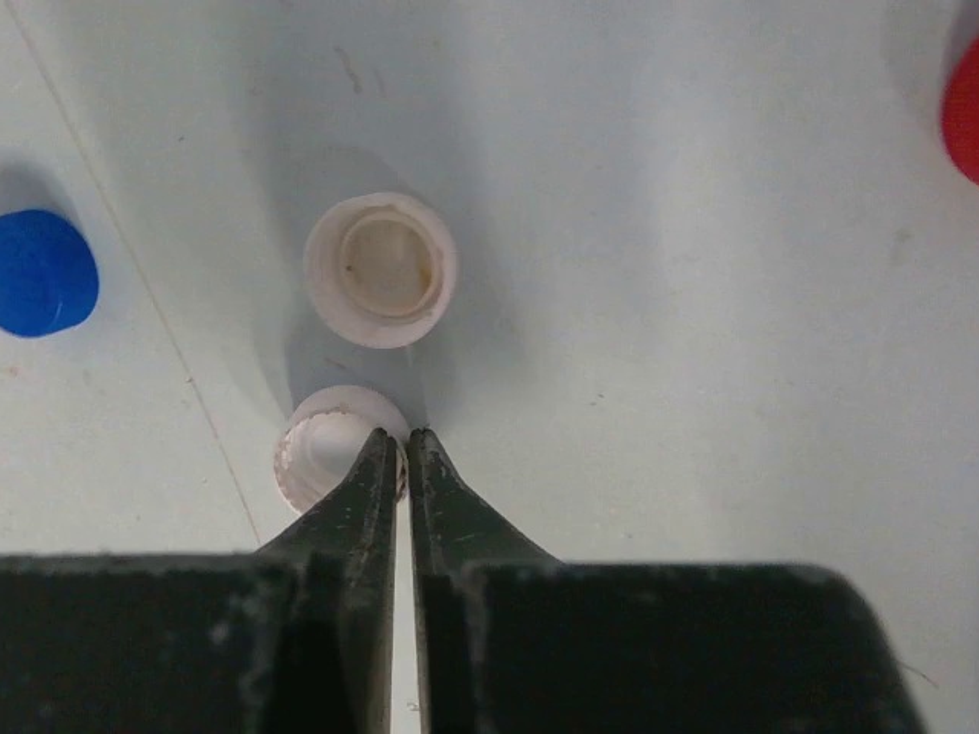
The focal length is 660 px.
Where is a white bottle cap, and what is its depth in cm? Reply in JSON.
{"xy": [380, 263], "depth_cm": 13.8}
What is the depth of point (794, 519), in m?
0.14
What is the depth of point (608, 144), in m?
0.12
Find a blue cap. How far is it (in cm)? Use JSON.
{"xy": [29, 260], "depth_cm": 15.1}
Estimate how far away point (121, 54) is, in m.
0.14
